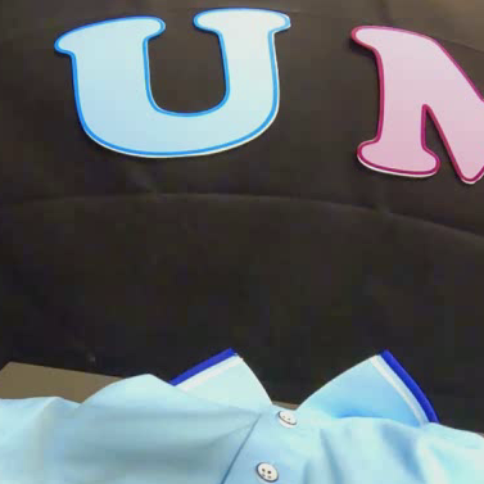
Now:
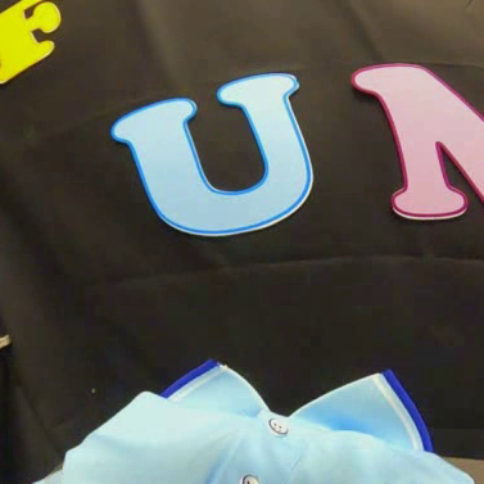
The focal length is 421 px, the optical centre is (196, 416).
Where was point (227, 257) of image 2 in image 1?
[156, 182]
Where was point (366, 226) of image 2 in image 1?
[323, 171]
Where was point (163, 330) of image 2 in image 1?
[61, 262]
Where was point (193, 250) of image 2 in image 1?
[117, 172]
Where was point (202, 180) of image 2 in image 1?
[147, 98]
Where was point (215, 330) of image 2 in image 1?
[127, 264]
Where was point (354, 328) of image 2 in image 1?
[286, 275]
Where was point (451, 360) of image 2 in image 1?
[384, 320]
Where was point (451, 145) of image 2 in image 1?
[438, 110]
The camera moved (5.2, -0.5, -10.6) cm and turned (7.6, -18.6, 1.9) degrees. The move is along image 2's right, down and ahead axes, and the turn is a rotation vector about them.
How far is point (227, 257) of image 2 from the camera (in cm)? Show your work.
Match in image 1: (156, 182)
Lens distortion: too large to triangulate
Depth by eye ≈ 65.4 cm
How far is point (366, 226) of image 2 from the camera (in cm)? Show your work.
Match in image 1: (323, 171)
Lens distortion: too large to triangulate
Depth by eye ≈ 53.3 cm
